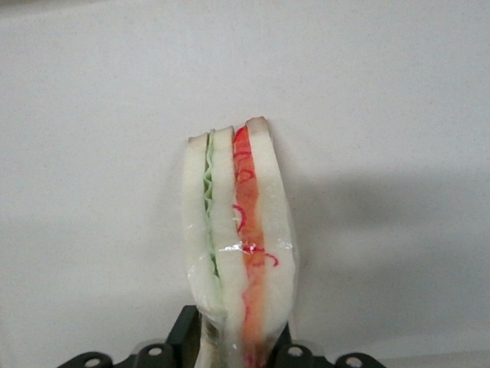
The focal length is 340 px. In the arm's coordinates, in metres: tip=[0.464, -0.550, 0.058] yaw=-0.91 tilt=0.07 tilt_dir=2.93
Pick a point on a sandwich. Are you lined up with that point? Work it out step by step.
Sandwich: at (241, 228)
Where the gripper would land: (235, 323)
Error right in the picture ≈ 0.005 m
Error up in the picture ≈ 0.048 m
Picture right, in the arm's axes = (cos(yaw), sin(yaw)) = (cos(-0.91), sin(-0.91)) = (0.614, -0.790)
Picture up, in the arm's axes = (-sin(yaw), cos(yaw)) = (0.790, 0.614)
Move = error right * picture right + error up * picture up = 0.005 * (0.614, -0.790) + 0.048 * (0.790, 0.614) = (0.041, 0.026) m
New position = tip + move = (0.464, -0.550) + (0.041, 0.026) = (0.505, -0.524) m
Distance to move = sqrt(0.041^2 + 0.026^2) = 0.049 m
Lined up (within 0.02 m)? 0.049 >= 0.02, so no
